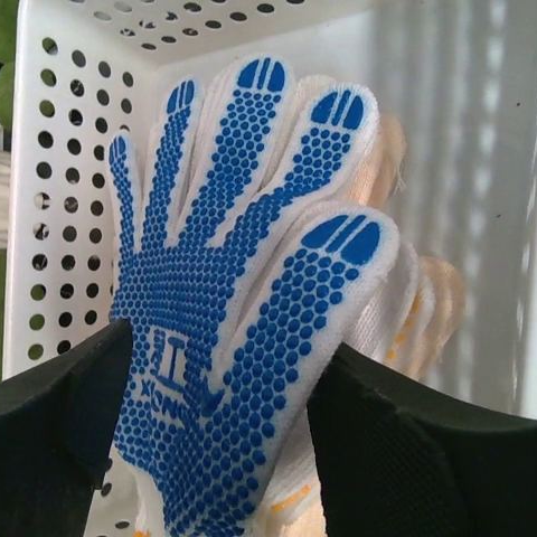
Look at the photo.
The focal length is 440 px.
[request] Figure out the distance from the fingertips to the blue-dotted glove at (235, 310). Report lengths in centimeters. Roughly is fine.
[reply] The blue-dotted glove at (235, 310) is 2cm away.
